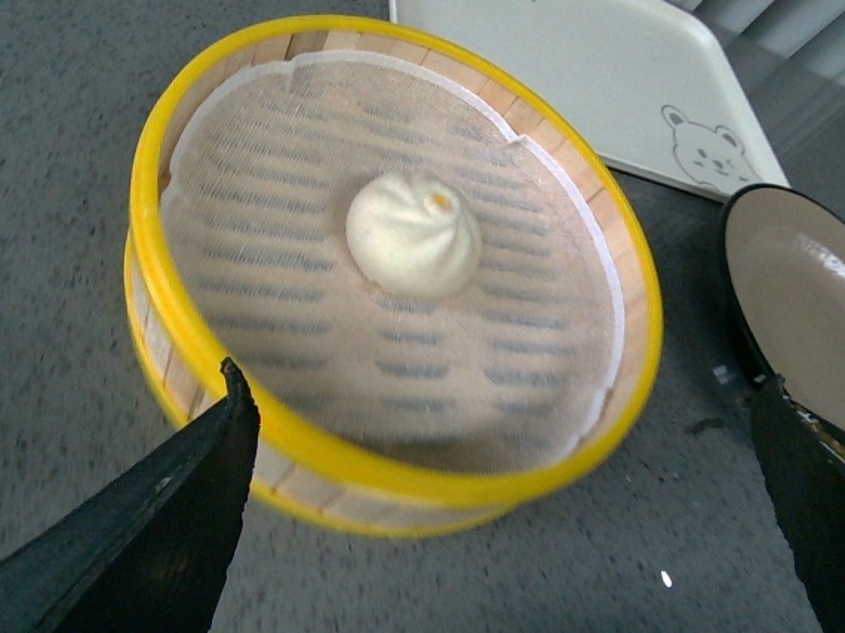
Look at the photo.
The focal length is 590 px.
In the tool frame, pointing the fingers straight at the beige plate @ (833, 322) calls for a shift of 10.6 inches to the right and 6.4 inches down.
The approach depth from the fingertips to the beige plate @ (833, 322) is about 10.7 inches.
